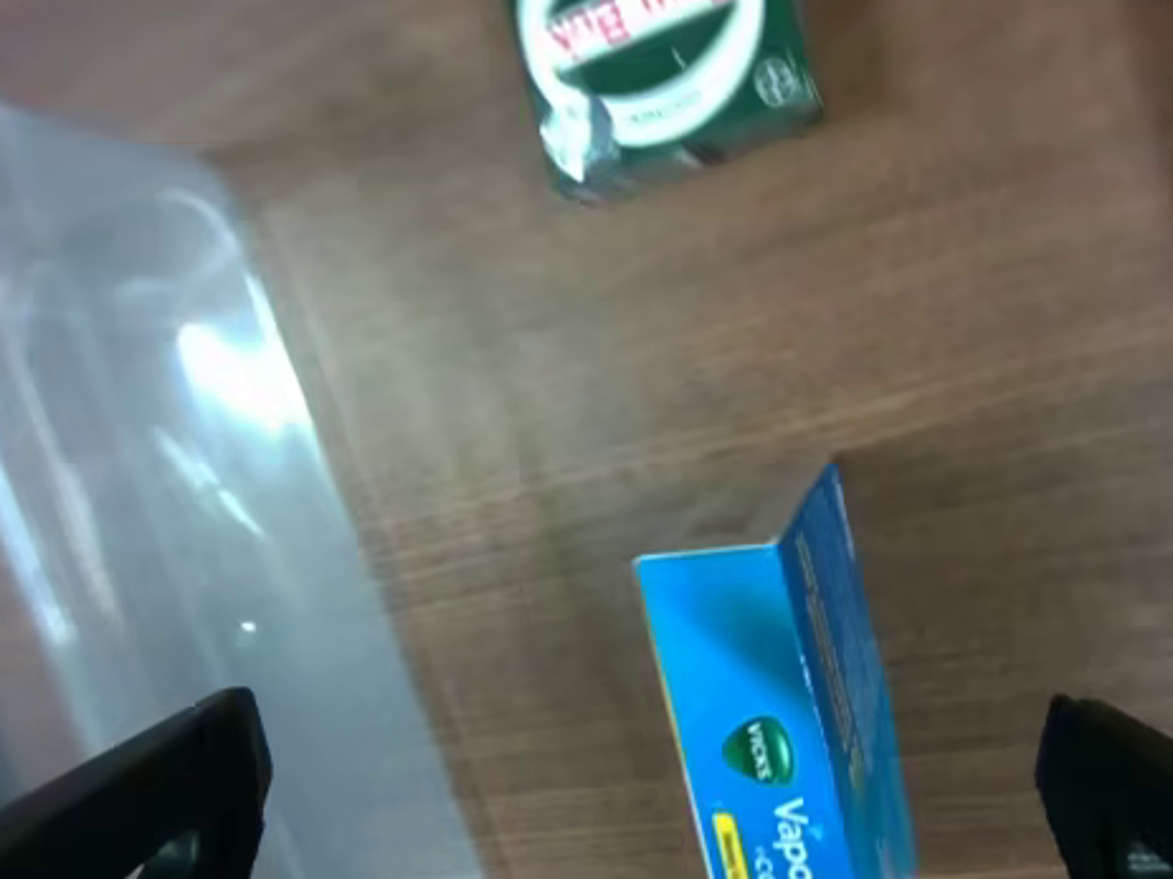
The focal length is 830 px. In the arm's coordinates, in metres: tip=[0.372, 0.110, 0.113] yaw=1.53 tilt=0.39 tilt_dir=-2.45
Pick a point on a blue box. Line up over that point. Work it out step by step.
Blue box: at (751, 596)
Where the gripper would land: (741, 611)
Offset right in the picture ≈ 0.002 m
Offset up in the picture ≈ 0.003 m
Picture right, in the arm's axes = (cos(yaw), sin(yaw)) = (cos(1.53), sin(1.53)) = (0.041, 0.999)
Picture up, in the arm's axes = (-sin(yaw), cos(yaw)) = (-0.999, 0.041)
Move = offset right * picture right + offset up * picture up = 0.002 * (0.041, 0.999) + 0.003 * (-0.999, 0.041) = (-0.003, 0.002) m
Target = tip + move = (0.372, 0.110) + (-0.003, 0.002) = (0.369, 0.112) m
Length of the move = sqrt((-0.003)^2 + 0.002^2) = 0.004 m
Lined up before moving (within 0.02 m)? 0.004 < 0.02, so yes
